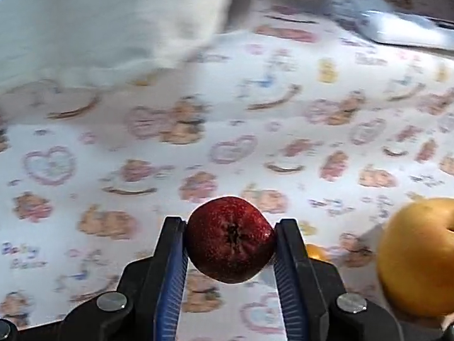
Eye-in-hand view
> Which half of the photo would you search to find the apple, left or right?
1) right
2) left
1
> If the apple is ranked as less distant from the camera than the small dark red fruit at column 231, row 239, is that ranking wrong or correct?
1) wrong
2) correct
1
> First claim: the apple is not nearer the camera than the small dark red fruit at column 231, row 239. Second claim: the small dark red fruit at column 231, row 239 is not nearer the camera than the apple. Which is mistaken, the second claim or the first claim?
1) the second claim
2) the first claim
1
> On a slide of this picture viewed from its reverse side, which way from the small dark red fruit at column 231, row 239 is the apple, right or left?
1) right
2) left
2
